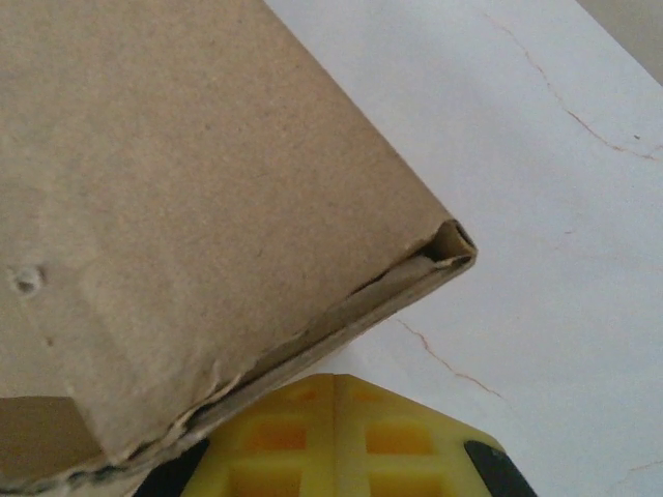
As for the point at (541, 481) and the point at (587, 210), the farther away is the point at (587, 210).
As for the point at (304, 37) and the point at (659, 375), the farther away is the point at (304, 37).
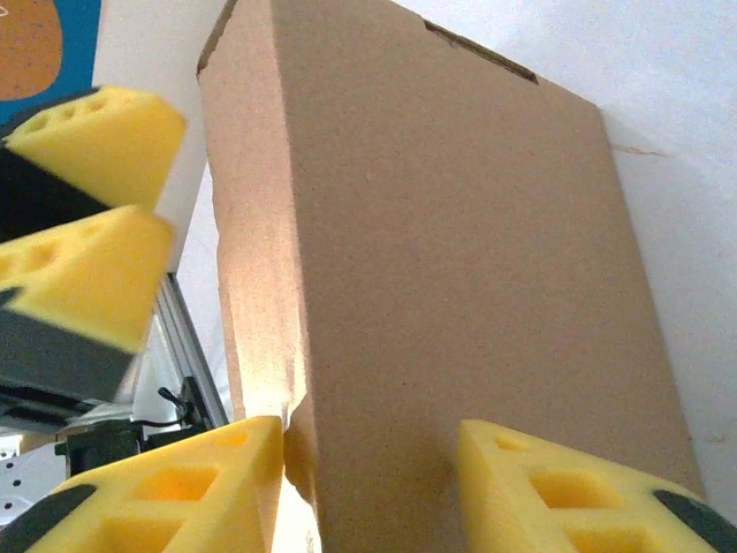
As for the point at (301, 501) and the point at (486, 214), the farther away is the point at (486, 214).
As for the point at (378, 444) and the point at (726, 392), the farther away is the point at (726, 392).
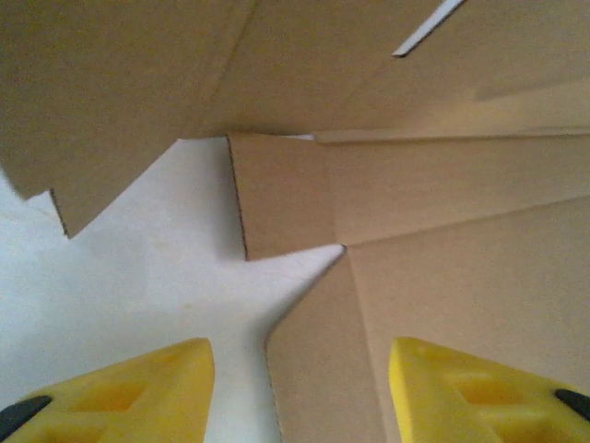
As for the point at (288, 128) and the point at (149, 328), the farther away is the point at (288, 128).
